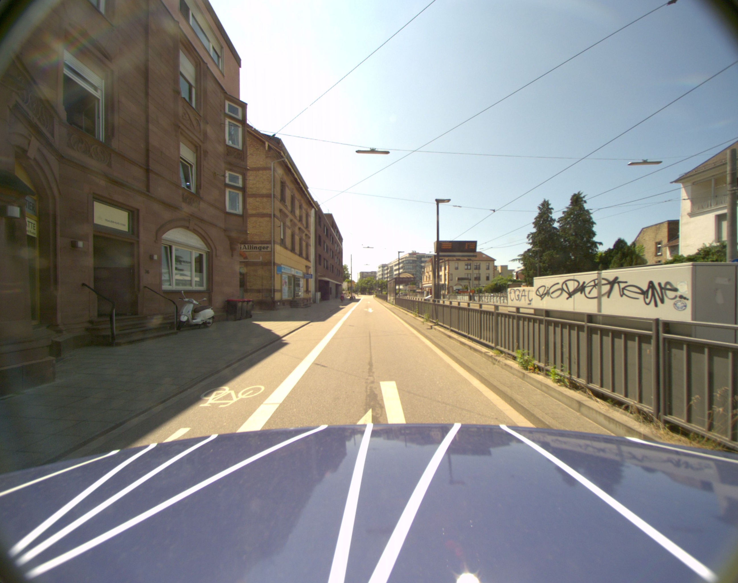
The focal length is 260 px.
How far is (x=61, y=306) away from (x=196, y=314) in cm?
365

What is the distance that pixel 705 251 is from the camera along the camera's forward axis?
18.8 m

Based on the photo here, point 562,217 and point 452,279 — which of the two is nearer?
point 562,217

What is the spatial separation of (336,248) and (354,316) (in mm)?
42871

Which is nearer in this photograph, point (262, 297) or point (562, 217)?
point (262, 297)

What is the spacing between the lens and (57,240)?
6.00 metres

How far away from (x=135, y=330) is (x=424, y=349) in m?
8.38

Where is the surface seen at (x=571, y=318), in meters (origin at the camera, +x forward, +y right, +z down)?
(3.22, 2.49, 0.30)

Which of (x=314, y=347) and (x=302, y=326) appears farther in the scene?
(x=302, y=326)

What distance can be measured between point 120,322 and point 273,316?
943 cm

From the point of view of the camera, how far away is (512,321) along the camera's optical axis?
180 inches

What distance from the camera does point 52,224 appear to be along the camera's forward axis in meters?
5.85

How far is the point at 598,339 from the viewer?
2851mm

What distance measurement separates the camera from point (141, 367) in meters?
5.49

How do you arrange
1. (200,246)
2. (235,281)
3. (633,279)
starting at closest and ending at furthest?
1. (200,246)
2. (235,281)
3. (633,279)

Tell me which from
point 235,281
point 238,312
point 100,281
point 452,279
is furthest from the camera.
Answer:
point 452,279

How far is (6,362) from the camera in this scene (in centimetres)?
363

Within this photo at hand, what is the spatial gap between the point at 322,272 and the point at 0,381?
122 feet

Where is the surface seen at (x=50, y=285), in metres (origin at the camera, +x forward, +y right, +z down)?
(5.79, -7.14, -0.20)

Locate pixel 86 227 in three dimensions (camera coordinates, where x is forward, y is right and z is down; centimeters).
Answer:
(659, -720, -170)

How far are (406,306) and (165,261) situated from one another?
40.9ft

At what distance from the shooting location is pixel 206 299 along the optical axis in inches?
462

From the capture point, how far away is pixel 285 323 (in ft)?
43.5
